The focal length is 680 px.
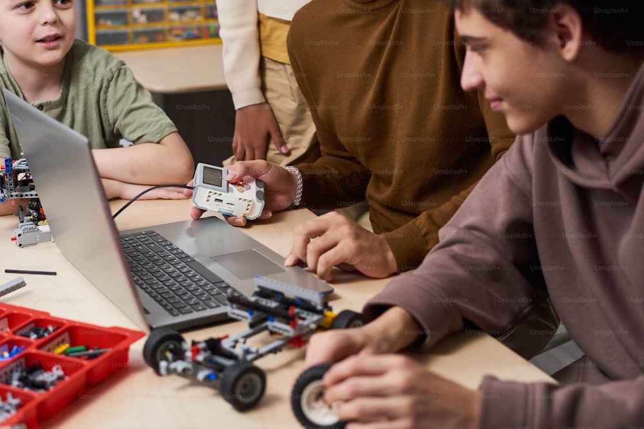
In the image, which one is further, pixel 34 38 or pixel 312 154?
pixel 312 154

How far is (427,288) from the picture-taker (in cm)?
88

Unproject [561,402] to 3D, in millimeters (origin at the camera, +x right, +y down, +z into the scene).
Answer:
(229, 180, 651)

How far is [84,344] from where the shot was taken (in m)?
0.82

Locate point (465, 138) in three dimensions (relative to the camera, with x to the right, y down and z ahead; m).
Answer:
(0.29, -0.15, 1.37)

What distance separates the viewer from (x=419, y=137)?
139 cm

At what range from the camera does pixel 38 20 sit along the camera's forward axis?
1566 mm

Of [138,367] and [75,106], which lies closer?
[138,367]

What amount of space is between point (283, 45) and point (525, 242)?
1222mm

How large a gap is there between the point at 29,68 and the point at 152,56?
1.35m

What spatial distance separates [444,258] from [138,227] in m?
0.59

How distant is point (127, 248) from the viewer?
3.65 feet

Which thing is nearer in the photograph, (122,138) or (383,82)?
(383,82)

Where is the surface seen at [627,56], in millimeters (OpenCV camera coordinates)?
(351, -181, 782)

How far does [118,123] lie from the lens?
1650mm

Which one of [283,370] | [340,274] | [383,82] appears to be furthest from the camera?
[383,82]

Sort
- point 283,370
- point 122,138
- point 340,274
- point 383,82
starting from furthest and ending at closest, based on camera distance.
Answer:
point 122,138
point 383,82
point 340,274
point 283,370

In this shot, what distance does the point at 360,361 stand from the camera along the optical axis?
26.5 inches

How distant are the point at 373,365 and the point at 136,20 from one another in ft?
8.59

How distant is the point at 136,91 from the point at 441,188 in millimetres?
779

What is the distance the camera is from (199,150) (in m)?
2.92

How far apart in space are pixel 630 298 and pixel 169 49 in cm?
257

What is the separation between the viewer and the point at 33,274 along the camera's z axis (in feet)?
3.46
